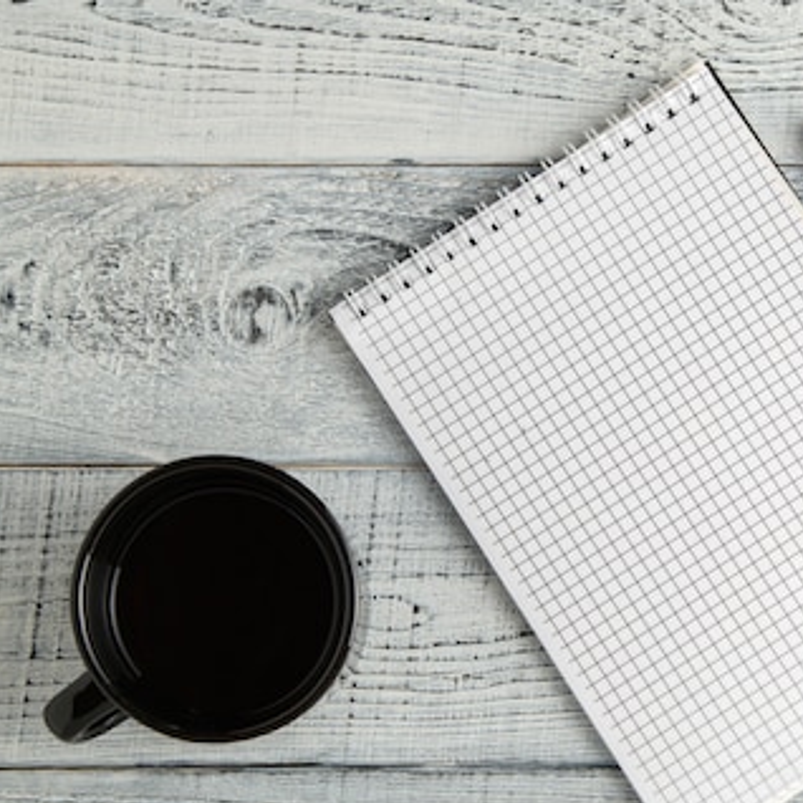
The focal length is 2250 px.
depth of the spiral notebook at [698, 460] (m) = 0.723
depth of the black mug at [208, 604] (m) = 0.688
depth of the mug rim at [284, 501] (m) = 0.679
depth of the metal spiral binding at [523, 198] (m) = 0.725
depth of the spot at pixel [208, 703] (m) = 0.685
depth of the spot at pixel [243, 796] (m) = 0.733
